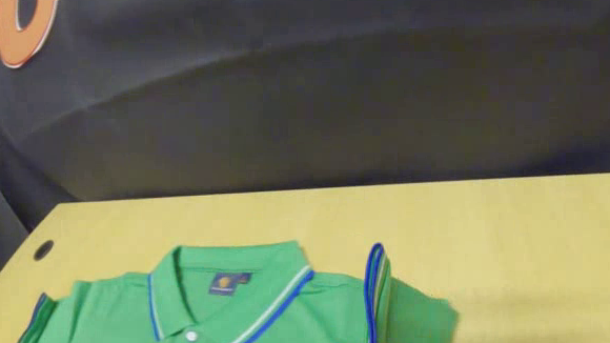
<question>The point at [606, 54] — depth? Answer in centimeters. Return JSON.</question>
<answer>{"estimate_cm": 20.8}</answer>
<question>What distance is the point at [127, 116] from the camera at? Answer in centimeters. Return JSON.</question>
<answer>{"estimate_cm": 41.3}</answer>
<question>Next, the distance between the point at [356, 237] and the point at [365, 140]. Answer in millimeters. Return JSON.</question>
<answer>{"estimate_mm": 117}</answer>
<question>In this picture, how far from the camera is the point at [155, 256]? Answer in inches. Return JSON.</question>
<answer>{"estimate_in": 14.1}</answer>
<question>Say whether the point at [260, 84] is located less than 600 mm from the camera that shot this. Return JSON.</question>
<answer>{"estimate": true}</answer>
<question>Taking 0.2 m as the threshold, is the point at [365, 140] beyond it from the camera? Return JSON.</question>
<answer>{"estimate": true}</answer>
